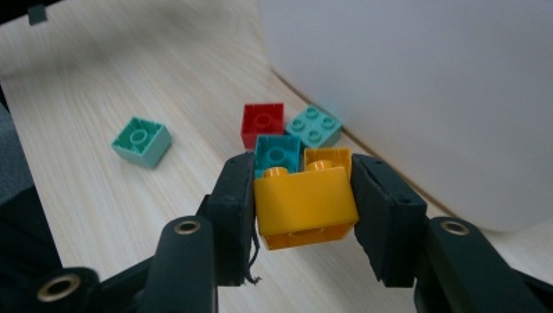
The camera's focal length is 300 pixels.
Of point column 70, row 110 and the yellow brick near column 304, row 206, which has the smaller depth?
yellow brick near column 304, row 206
Of point column 449, row 145 and point column 314, row 263, which has the smaller depth?
point column 449, row 145
Of point column 310, row 143 and point column 534, row 117, which has the smaller depth?
point column 534, row 117
Along the viewing direction, how far away is point column 317, row 202? Report lengths in millimetres. Roughly is fine. Leave out the unit.
95
Point column 382, row 166: more than 44 mm from the lens or not?
Yes
